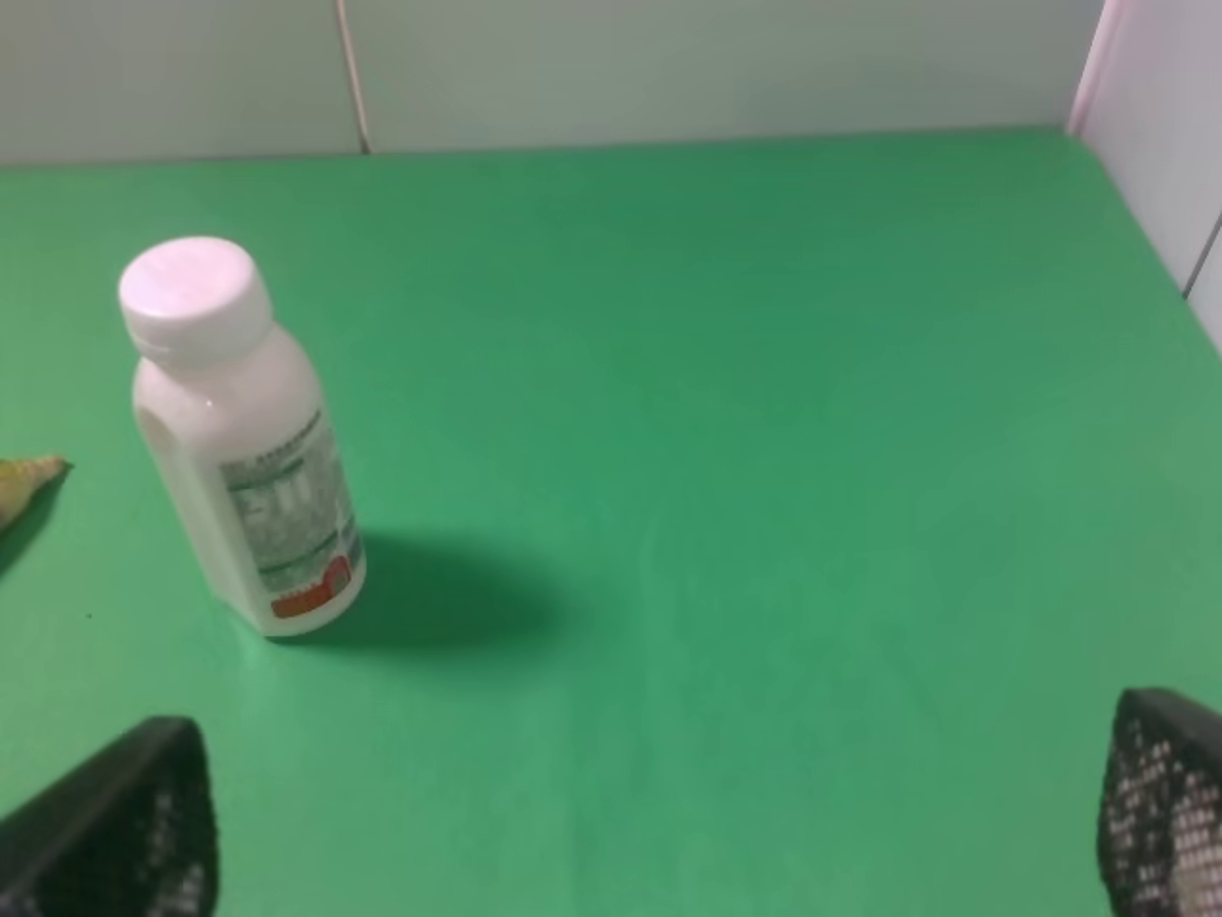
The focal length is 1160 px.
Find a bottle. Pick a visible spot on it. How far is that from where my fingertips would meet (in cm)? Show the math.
Where the fingertips would meet: pixel (637, 751), depth ≈ 12.0 cm
Bottle: pixel (231, 415), depth ≈ 35.2 cm
Ahead = object depth - fingertip depth = 35.2 - 12.0 = 23.2 cm
Right of the fingertips ≈ -11.7 cm
Down from the fingertips ≈ -4.4 cm
Total distance = √(ahead² + right² + down²) = √(23.2² + (-11.7)² + (-4.4)²) = 26.4 cm
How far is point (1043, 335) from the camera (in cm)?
54.7
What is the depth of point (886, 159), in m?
0.65
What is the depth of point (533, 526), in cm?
46.3
